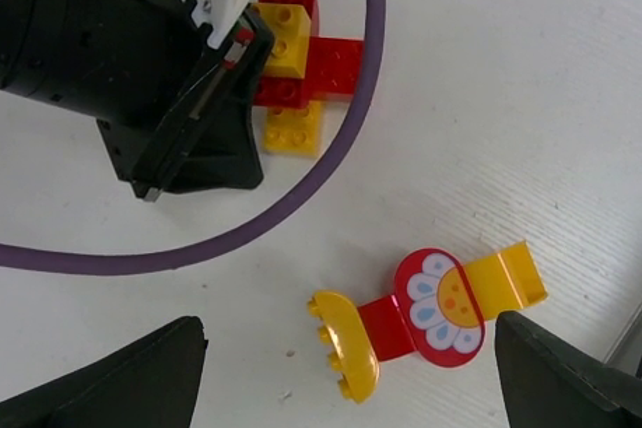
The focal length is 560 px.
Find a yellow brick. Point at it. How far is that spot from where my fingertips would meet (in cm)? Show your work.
Where the fingertips would meet: pixel (348, 326), depth ≈ 14.9 cm
Yellow brick: pixel (288, 23), depth ≈ 27.0 cm
Forward = object depth - fingertip depth = 27.0 - 14.9 = 12.1 cm
Right of the fingertips ≈ -3.4 cm
Down from the fingertips ≈ -13.3 cm
Distance = √(forward² + right² + down²) = √(12.1² + (-3.4)² + (-13.3)²) = 18.3 cm
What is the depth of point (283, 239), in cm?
35.0
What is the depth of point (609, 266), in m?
0.332
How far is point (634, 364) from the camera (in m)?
0.328
